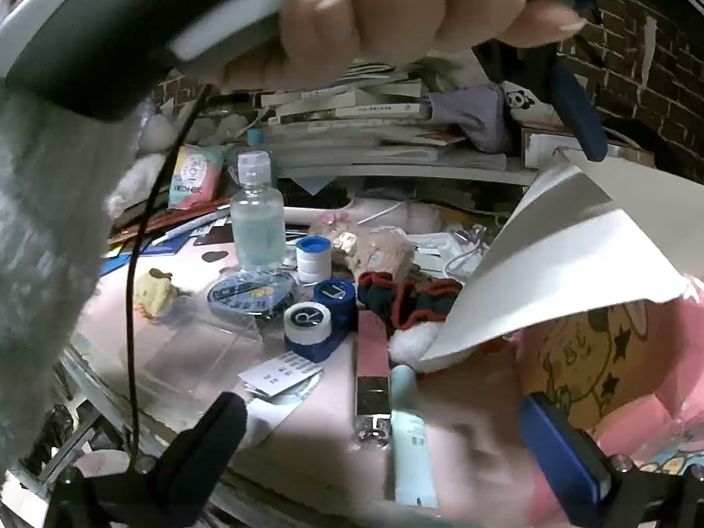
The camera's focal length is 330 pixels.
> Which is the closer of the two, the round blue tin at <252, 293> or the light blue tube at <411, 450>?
light blue tube
